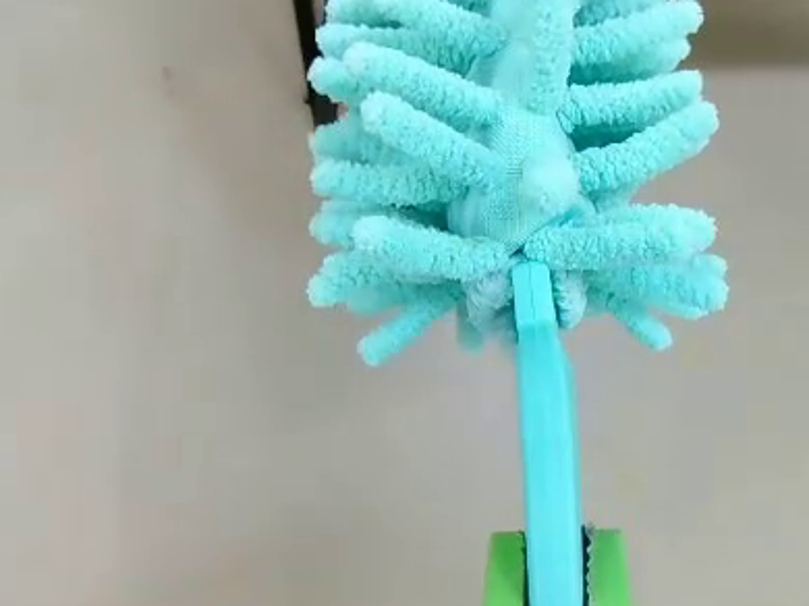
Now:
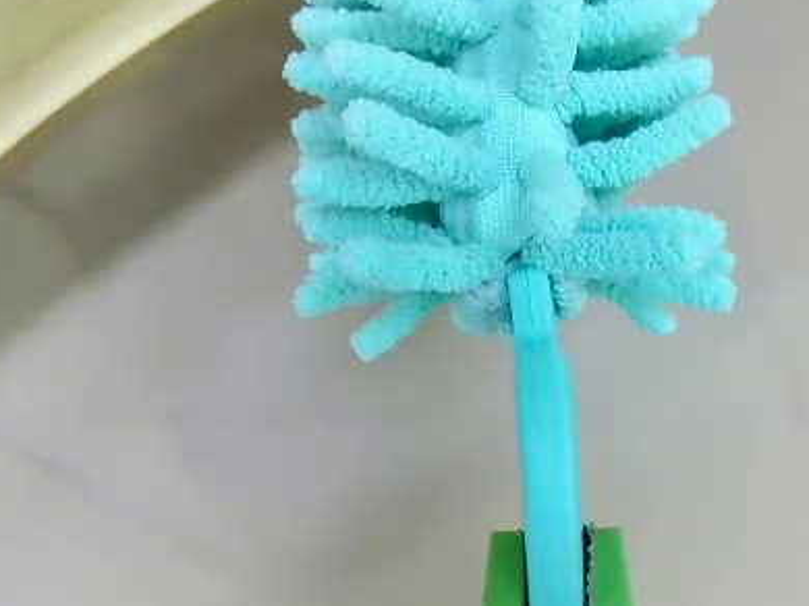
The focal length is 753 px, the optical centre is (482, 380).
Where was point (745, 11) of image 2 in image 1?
out of view
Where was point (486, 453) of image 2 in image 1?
[714, 337]
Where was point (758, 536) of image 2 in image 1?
out of view
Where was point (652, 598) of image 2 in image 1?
[780, 489]
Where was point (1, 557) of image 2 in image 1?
[299, 264]
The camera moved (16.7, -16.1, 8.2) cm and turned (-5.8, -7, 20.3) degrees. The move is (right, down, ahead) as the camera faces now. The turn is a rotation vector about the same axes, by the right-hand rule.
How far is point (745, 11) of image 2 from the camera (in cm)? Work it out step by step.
Match in image 1: out of view, so can't triangulate
Depth by eye ≈ 35.3 cm
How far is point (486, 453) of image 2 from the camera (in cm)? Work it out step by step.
Match in image 1: (714, 337)
Lens distortion: small
With the camera's turn undone = (714, 337) rotated by (5.8, 7, -20.3) degrees = (777, 158)
Disparity in y = 158 − 453 = -295 px
Pixels from centre = 158 − 380 = -222 px
Depth = (focal length × move down − pixels from centre × move ahead) ÷ disparity = (753 × (-16.1) − (-222) × 8.2) ÷ (-295) = (-12123.3 − (-1820.4)) ÷ (-295) = -10302.9 ÷ (-295) = 34.9 cm
